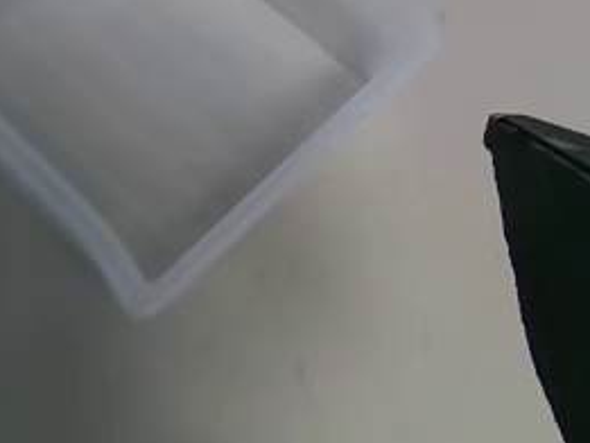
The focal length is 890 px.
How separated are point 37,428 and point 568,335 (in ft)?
0.396

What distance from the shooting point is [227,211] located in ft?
0.698

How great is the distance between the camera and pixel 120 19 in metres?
0.229

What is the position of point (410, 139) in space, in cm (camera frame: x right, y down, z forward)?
(2.8, -2.1, 22.8)

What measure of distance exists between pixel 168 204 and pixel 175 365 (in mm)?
37

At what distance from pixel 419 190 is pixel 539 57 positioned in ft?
0.181

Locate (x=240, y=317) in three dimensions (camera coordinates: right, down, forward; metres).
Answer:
(-0.013, 0.021, 0.203)

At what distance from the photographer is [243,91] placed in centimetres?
22.4

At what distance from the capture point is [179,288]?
7.98 inches

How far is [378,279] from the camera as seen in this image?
0.211 metres

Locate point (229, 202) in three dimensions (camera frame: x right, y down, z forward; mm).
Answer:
(-16, -5, 213)

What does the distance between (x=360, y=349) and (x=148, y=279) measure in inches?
1.92

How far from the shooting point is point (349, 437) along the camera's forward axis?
0.195 m

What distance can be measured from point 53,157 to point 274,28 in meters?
0.068

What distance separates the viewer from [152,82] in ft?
0.722

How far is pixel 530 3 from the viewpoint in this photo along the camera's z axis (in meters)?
0.253

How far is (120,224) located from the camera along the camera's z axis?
206mm

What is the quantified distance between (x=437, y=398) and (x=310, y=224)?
0.152ft
